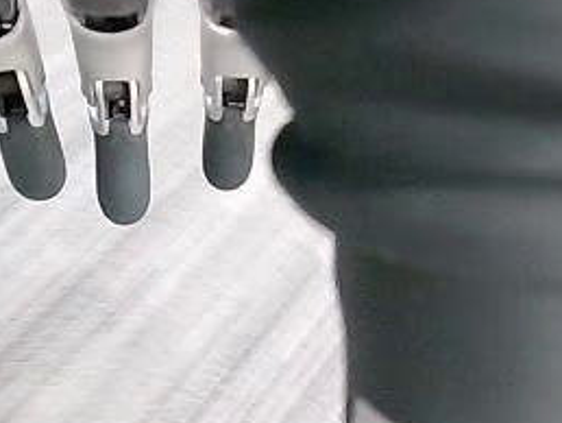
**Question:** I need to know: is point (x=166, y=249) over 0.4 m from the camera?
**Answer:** yes

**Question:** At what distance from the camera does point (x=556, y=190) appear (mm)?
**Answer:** approximately 51 mm

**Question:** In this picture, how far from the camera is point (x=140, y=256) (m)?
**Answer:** approximately 0.645 m

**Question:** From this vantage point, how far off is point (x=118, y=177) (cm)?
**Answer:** approximately 18.8 cm

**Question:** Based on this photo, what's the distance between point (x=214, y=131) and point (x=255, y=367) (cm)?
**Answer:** approximately 59.5 cm

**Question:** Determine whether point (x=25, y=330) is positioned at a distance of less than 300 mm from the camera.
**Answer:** no

